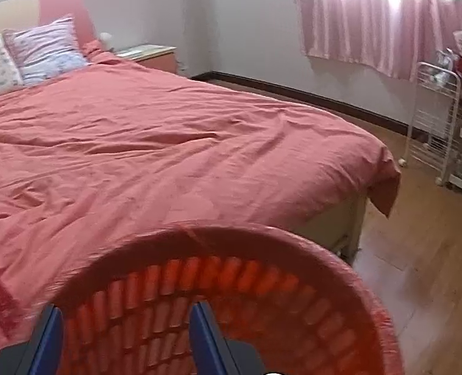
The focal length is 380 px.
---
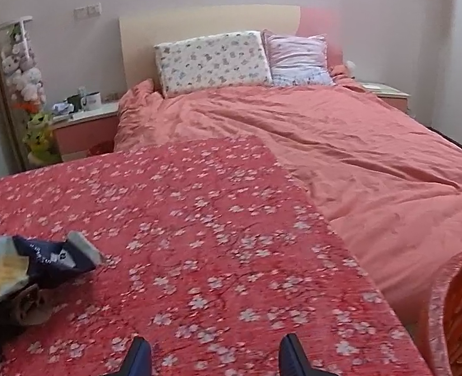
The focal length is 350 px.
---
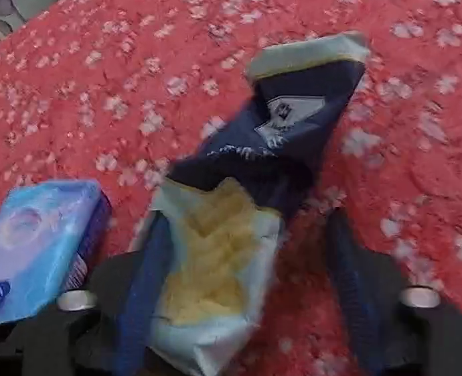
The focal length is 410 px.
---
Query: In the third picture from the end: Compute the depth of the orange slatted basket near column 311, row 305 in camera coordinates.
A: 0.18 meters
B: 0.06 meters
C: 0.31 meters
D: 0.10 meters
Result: C: 0.31 meters
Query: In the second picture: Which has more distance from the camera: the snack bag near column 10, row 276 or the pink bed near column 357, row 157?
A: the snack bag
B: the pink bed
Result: B: the pink bed
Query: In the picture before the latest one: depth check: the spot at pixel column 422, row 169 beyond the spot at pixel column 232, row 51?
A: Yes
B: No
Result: B: No
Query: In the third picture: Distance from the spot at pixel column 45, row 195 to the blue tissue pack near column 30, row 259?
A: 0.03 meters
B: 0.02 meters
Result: A: 0.03 meters
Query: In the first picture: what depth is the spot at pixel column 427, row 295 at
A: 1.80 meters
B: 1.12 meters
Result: B: 1.12 meters
